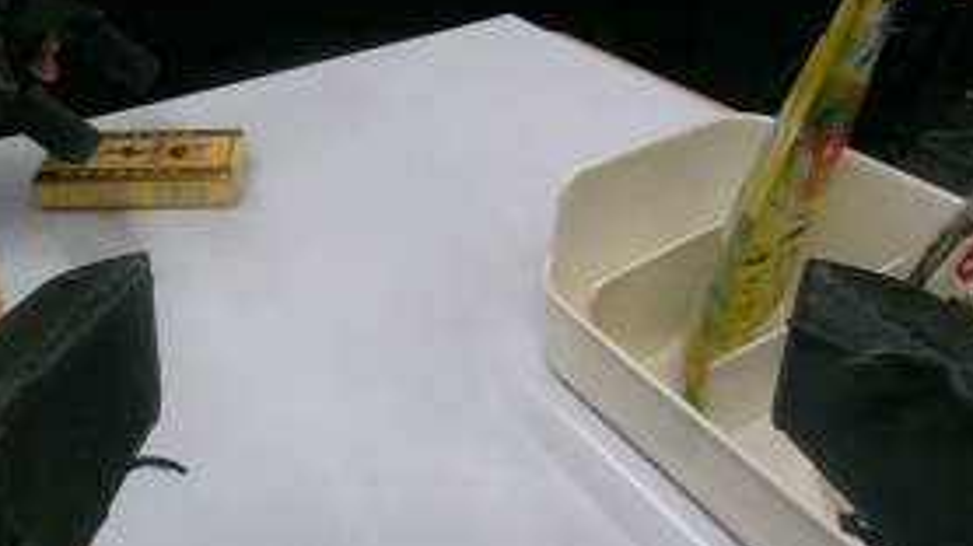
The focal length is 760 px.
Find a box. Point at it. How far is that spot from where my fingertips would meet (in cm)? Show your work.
Where the fingertips would meet: at (450, 305), depth ~ 11.2 cm
Box: at (138, 169), depth ~ 46.0 cm
Ahead = object depth - fingertip depth = 46.0 - 11.2 = 34.8 cm
Right of the fingertips ~ -16.1 cm
Down from the fingertips ~ -6.2 cm
Total distance = sqrt(ahead**2 + right**2 + down**2) = sqrt(34.8**2 + (-16.1)**2 + (-6.2)**2) = 38.8 cm
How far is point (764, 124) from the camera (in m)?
0.36
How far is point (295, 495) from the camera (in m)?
0.30
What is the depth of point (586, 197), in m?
0.33
